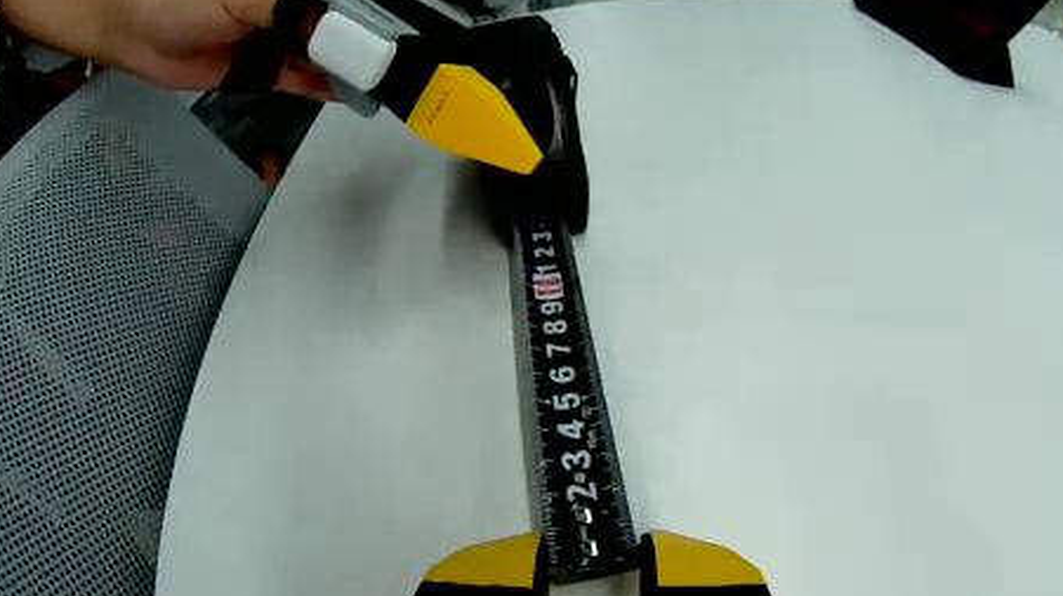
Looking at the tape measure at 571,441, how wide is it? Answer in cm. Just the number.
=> 2.3
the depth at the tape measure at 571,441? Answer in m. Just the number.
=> 0.132
